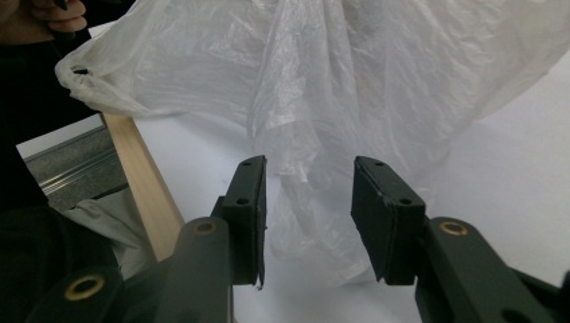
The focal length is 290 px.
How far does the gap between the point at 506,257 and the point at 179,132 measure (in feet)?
0.815

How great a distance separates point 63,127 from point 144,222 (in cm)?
149.0

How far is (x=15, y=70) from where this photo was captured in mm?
365

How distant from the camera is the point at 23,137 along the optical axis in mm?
1294

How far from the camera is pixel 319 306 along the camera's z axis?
14.5cm

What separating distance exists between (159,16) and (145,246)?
24.9 centimetres

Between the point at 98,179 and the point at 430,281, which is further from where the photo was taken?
the point at 98,179

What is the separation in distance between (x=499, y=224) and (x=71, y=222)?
0.401m

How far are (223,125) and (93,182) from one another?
4.132ft

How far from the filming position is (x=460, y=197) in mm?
179

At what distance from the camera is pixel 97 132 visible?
150.3 centimetres

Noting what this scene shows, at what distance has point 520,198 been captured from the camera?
0.173m

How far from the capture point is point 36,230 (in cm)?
29.0

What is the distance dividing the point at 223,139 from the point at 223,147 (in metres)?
0.011

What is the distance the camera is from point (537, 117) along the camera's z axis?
219mm

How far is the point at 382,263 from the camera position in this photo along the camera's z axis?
77mm

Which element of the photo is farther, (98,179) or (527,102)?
(98,179)

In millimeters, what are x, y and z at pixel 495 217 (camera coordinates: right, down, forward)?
(121, 32, 167)

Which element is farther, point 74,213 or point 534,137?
point 74,213

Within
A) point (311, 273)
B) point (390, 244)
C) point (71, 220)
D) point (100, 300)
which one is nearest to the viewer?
point (100, 300)

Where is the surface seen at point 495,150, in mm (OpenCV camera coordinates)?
(147, -8, 202)

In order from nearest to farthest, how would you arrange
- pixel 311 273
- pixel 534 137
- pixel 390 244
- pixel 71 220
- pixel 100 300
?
1. pixel 100 300
2. pixel 390 244
3. pixel 311 273
4. pixel 534 137
5. pixel 71 220

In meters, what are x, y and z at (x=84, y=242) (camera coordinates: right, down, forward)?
(-0.212, 0.086, 0.306)
